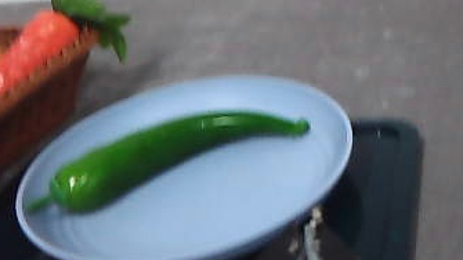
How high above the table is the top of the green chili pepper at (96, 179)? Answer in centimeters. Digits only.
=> 3.4
